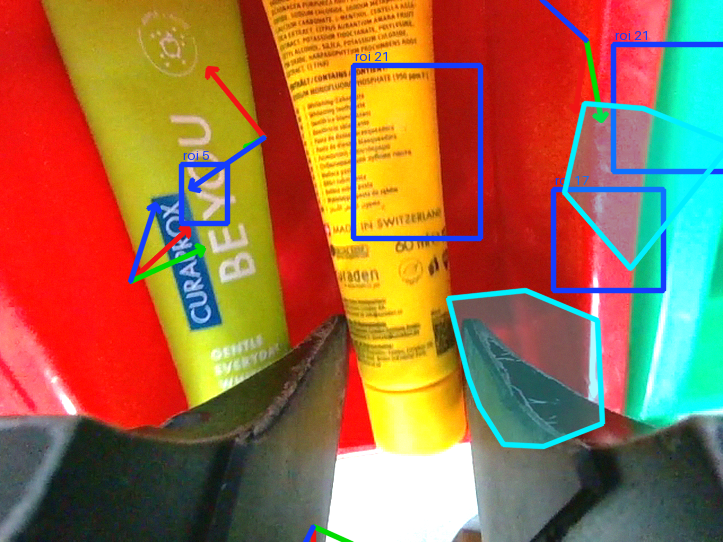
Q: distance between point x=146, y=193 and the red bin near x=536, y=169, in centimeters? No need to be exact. Roughly 9cm
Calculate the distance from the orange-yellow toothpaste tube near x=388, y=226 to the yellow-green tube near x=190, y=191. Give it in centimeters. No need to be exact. Roughly 5cm
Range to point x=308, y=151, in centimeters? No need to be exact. Roughly 13cm
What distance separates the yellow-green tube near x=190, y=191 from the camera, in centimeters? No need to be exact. Roughly 12cm
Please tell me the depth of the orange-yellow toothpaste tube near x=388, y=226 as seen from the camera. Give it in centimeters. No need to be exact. Roughly 12cm
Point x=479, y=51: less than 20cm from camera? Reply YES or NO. YES
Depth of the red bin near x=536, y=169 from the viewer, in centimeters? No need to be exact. Roughly 11cm
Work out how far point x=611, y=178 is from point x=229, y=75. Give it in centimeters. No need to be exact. Roughly 10cm
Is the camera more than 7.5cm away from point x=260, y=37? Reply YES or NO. YES
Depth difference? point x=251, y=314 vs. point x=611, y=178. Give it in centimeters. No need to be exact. Roughly 5cm
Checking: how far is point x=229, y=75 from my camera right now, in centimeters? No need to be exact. Roughly 13cm
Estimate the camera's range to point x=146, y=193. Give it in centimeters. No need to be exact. Roughly 11cm
